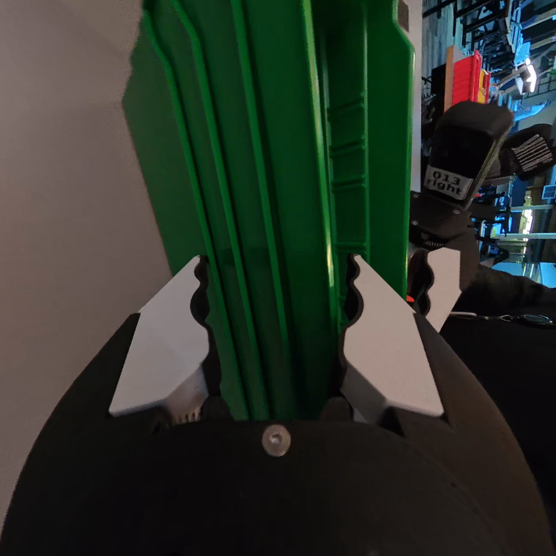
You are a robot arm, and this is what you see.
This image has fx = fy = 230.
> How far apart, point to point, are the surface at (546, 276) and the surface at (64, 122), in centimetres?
Estimated: 740.8 cm.
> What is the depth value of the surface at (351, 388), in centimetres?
Roughly 6.9 cm from the viewpoint.
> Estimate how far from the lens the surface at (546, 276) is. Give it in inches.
The depth is 190.9 in.
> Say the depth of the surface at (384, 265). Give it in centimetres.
Somewhere near 18.0 cm.
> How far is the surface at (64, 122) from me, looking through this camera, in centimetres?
I'd say 16.0 cm.
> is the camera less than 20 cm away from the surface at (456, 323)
No
